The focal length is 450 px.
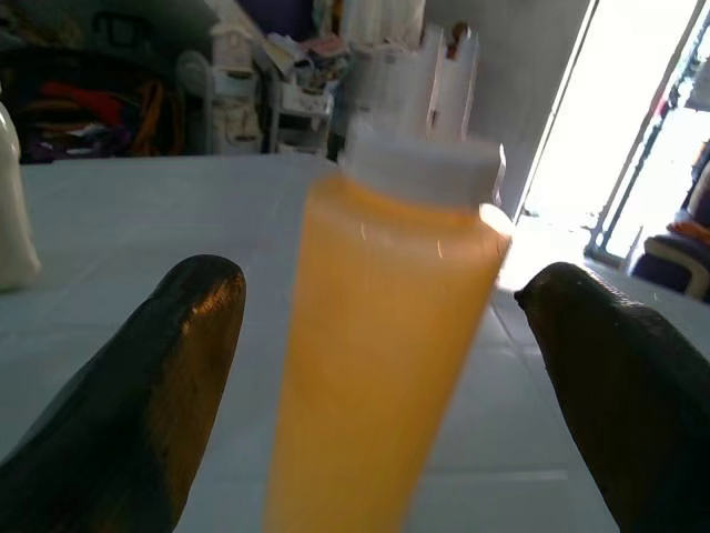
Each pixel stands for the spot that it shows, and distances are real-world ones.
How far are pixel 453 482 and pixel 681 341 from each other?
0.178m

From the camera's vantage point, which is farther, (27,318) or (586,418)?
(27,318)

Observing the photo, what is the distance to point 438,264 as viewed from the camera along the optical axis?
0.100 meters

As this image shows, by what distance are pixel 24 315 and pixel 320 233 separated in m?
0.259

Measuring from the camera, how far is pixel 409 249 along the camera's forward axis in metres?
0.099

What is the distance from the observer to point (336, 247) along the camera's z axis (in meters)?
0.104

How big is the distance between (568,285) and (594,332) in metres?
0.014

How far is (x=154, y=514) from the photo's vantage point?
0.063 metres

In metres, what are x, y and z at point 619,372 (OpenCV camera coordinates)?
(0.042, 0.017, 0.071)

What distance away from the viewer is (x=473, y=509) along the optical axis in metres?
0.206

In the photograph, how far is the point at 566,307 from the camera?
0.088 metres

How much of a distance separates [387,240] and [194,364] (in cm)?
4.8

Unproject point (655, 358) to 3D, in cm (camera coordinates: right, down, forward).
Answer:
(4.5, 1.4, 6.6)

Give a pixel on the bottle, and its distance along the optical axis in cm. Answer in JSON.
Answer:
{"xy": [377, 332], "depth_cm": 10.8}

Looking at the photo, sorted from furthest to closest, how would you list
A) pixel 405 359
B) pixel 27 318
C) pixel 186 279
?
pixel 27 318, pixel 405 359, pixel 186 279

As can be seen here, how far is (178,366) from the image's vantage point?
0.066m

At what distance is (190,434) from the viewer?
0.231 feet

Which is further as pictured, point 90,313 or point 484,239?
point 90,313
